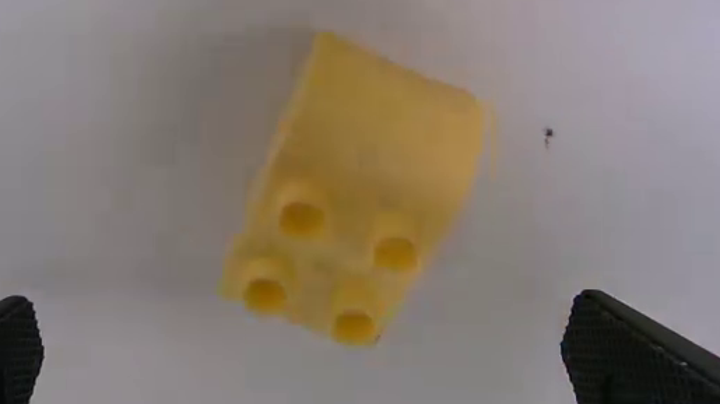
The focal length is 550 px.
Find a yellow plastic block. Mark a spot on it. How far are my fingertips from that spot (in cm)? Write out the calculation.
Where the fingertips would meet: at (304, 325), depth ≈ 9.5 cm
Yellow plastic block: at (362, 188), depth ≈ 8.9 cm
Forward = object depth − fingertip depth = 8.9 − 9.5 = -0.6 cm
Right of the fingertips ≈ 1.0 cm
Down from the fingertips ≈ -2.4 cm
Total distance = √(forward² + right² + down²) = √((-0.6)² + 1.0² + (-2.4)²) = 2.7 cm
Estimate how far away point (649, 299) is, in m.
0.12
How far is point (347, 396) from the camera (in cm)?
13.3
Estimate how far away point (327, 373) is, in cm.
13.0
